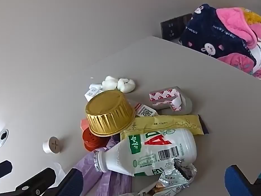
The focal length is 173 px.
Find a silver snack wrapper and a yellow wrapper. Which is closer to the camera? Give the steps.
Silver snack wrapper: at (145, 195), depth ≈ 20.6 cm
Yellow wrapper: at (167, 125), depth ≈ 25.7 cm
Compare the depths: 20.6 < 25.7
Answer: silver snack wrapper
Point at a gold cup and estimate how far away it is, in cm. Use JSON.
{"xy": [110, 112], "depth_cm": 23.5}
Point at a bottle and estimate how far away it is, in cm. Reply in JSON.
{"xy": [150, 153], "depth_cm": 22.8}
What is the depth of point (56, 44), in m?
0.36
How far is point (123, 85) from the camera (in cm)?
34.6
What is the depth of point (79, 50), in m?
0.42
